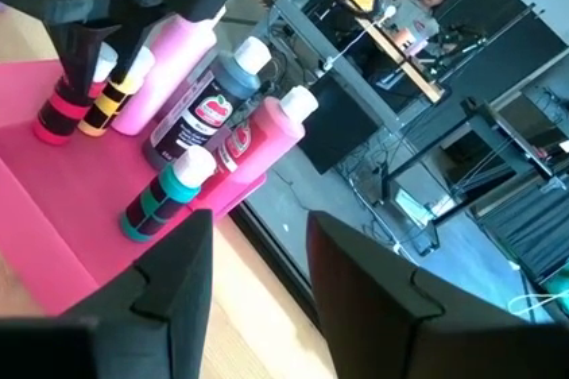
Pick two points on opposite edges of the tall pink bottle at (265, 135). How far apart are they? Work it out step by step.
Physical size: about 15.4 cm
Edges: (198, 203), (310, 91)
Size in the image = sqrt((310 - 198)^2 + (203 - 91)^2) = 158 px
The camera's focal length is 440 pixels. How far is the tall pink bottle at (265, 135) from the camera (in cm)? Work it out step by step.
Distance = focal length * physical size / size in the image = 440 * 15.4 / 158 = 42.9 cm
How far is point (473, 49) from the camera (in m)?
3.313
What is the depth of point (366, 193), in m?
3.052
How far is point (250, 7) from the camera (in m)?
4.149
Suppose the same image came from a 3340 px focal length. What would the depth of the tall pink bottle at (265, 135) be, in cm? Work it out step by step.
Distance = focal length * physical size / size in the image = 3340 * 15.4 / 158 = 325.5 cm
